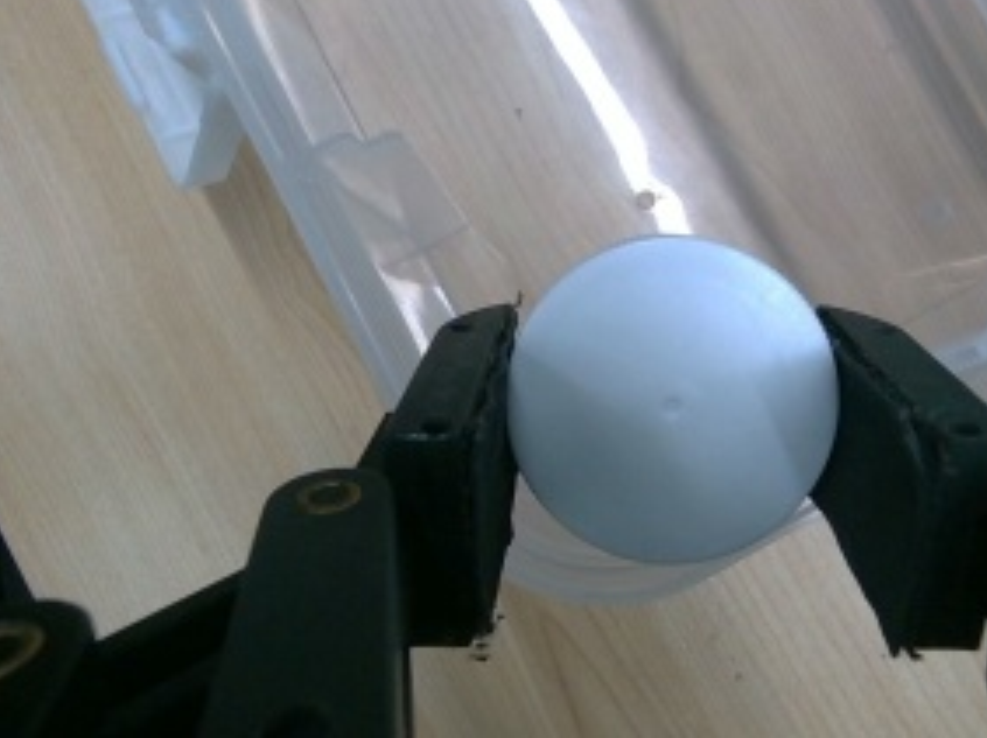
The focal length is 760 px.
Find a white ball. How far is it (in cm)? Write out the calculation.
Pixel: (673, 365)
Endpoints: (512, 400), (834, 400)
Size in the image = 834 − 512 = 322 px
Real size ≈ 3.8 cm
Depth = focal length × real size / size in the image = 760 × 3.8 / 322 = 9.0 cm
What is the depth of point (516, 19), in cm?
24.3
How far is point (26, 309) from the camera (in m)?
0.235
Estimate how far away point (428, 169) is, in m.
0.239
